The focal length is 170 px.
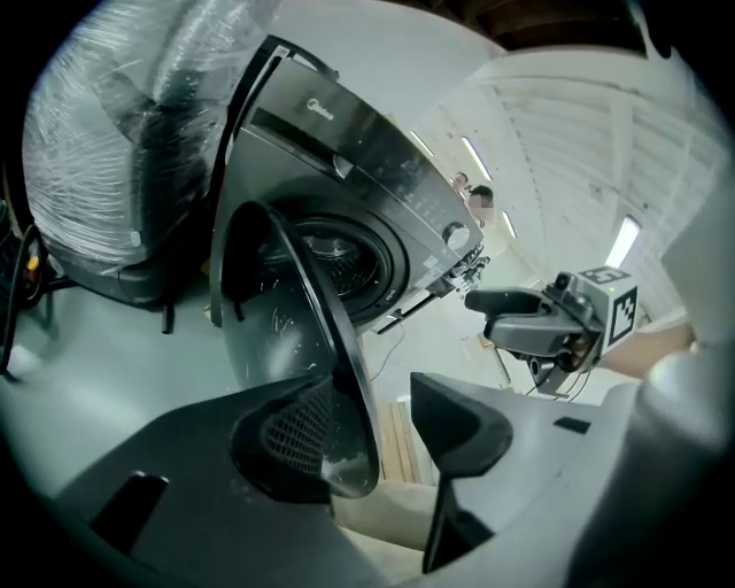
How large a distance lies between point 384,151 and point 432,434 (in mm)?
349

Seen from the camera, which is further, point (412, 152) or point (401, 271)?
point (401, 271)

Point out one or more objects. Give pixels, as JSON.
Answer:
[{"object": "door", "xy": [293, 311]}]

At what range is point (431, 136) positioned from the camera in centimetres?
336.3

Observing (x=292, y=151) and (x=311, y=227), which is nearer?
(x=292, y=151)

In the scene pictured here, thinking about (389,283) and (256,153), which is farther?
(389,283)

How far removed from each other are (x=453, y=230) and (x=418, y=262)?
0.390 ft

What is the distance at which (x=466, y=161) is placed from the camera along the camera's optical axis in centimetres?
328.1

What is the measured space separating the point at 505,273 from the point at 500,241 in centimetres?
111.7

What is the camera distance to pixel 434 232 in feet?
1.257

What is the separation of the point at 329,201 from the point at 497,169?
429.1 centimetres

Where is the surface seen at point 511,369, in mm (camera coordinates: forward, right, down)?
(3878, 4005, 2225)

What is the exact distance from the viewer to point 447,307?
334.7cm

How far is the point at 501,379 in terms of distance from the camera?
3665 millimetres

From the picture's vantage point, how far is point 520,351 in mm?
118

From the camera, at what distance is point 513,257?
4.693 meters

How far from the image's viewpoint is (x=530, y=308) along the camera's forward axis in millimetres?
170

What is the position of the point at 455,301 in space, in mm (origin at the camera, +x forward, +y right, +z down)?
(3257, 1692, 206)
